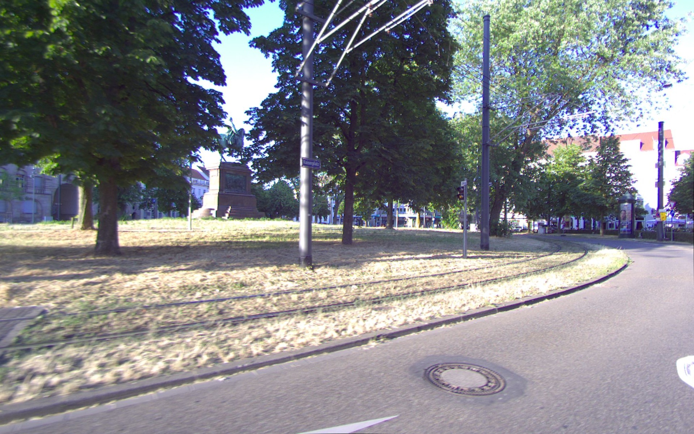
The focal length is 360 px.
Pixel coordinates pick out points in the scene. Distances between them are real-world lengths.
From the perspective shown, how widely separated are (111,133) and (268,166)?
14.4 ft

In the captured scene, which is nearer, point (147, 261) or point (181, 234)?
point (147, 261)

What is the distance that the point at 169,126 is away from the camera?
11759mm

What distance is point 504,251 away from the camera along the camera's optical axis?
56.4ft

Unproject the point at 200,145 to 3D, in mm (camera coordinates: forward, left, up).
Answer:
(10307, 4333, 2052)

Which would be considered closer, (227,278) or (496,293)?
(496,293)

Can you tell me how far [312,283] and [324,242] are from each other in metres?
7.39

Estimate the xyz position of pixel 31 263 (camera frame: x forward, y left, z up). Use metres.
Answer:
(8.45, 7.54, -1.00)

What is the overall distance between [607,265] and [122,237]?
59.6 feet

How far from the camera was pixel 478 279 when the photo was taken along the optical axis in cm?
910

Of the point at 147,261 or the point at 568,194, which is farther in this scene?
the point at 568,194

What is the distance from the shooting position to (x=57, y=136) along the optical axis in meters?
8.27

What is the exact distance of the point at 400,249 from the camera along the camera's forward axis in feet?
45.9

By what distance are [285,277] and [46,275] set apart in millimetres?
4932

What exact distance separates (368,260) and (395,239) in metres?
7.34

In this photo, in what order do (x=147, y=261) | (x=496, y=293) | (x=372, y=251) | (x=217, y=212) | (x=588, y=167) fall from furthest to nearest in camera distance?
(x=588, y=167), (x=217, y=212), (x=372, y=251), (x=147, y=261), (x=496, y=293)

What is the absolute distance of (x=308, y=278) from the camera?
897cm

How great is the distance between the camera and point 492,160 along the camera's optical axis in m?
26.6

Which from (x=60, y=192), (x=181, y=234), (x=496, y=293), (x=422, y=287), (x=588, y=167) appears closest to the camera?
(x=496, y=293)

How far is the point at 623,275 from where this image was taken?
10718mm

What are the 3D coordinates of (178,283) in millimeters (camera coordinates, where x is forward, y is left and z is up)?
(7618, 3658, -1308)

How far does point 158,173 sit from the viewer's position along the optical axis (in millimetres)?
10327

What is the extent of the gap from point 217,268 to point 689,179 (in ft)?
179
